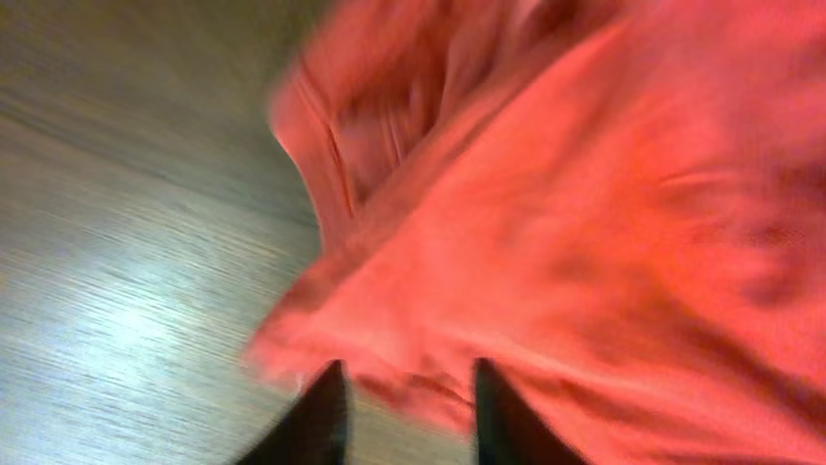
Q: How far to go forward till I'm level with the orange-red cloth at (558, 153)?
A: 0.078 m.
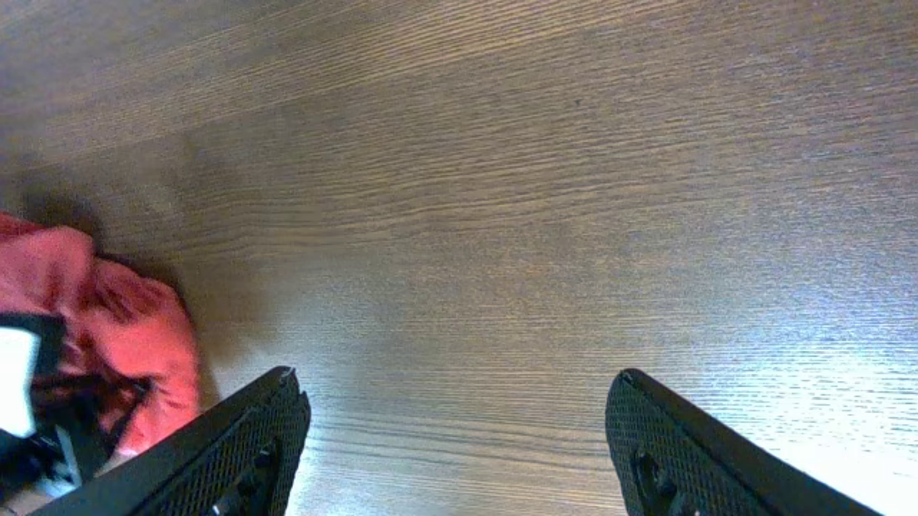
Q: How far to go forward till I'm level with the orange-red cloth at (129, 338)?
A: 0.224 m.
